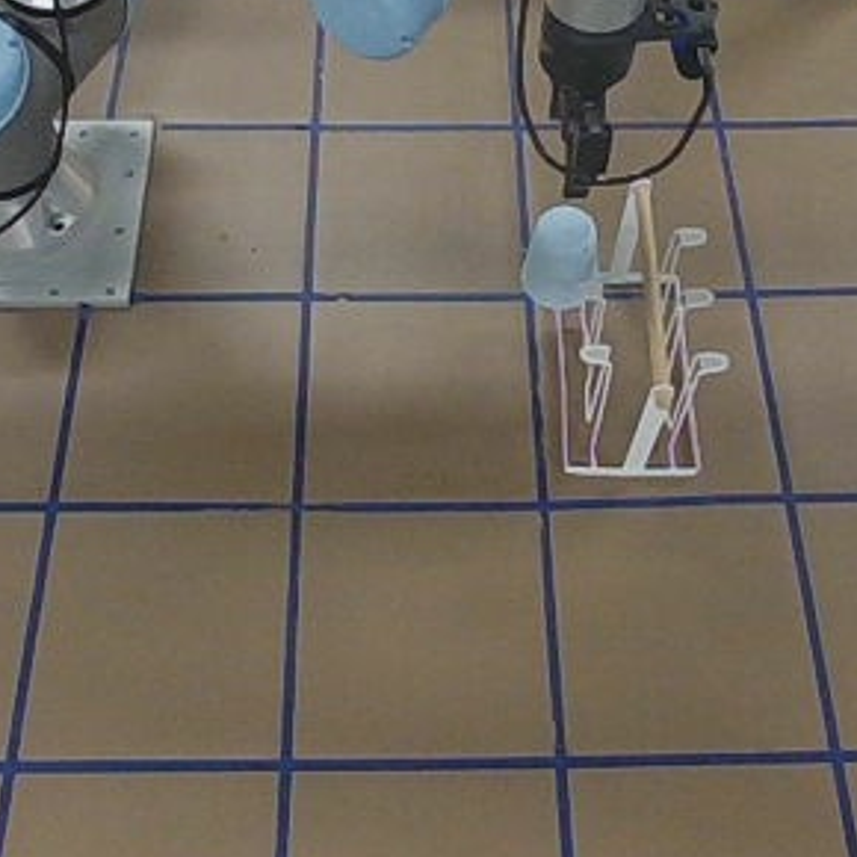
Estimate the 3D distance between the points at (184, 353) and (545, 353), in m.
0.380
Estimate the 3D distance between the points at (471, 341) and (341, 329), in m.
0.139
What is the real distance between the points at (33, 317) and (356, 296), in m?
0.347
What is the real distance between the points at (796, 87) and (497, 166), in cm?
38.4
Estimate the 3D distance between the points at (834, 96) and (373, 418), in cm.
69.6
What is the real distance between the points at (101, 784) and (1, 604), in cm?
19.7
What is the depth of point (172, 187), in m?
1.260
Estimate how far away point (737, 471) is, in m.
1.077
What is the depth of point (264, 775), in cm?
94.2
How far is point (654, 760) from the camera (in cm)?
94.6
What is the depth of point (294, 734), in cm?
96.0
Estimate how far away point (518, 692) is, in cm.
97.7
